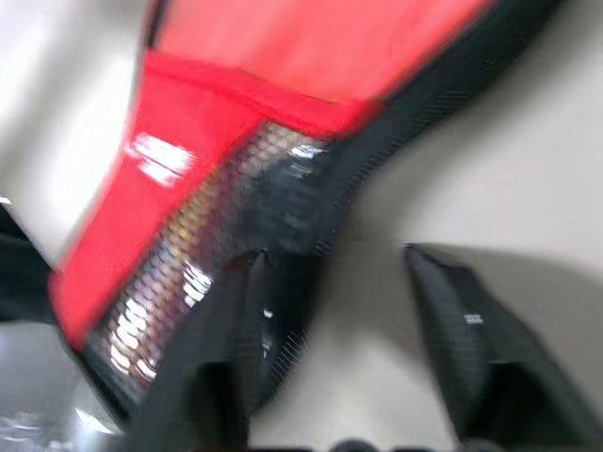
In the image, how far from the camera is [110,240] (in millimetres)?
149

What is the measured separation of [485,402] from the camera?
0.222ft

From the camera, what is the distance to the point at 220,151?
0.131 meters

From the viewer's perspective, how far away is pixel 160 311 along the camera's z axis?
12.9cm

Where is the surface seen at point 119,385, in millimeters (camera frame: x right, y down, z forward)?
(-64, 58, 133)

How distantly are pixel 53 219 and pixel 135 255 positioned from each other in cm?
12.8

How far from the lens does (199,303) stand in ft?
0.247

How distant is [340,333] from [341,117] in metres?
0.070

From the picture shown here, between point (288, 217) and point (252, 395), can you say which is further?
point (288, 217)

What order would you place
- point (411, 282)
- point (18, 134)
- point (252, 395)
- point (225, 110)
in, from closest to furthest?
point (252, 395), point (411, 282), point (225, 110), point (18, 134)

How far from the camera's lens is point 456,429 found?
0.243 ft

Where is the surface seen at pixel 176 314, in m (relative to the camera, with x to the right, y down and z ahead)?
(-0.041, 0.030, 0.126)

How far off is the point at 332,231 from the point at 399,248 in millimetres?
26

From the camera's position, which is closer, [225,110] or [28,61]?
[225,110]

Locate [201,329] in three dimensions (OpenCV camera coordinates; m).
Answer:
(-0.018, 0.019, 0.069)

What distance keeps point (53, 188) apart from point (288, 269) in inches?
8.09

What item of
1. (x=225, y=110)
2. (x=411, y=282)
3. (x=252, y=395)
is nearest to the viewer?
(x=252, y=395)

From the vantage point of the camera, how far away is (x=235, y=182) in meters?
0.123

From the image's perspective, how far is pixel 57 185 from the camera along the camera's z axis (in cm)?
23.7

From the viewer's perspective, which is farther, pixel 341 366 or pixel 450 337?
pixel 341 366

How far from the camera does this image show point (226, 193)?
0.406 feet

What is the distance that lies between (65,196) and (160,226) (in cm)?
13.5

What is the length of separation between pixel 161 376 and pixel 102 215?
0.112m
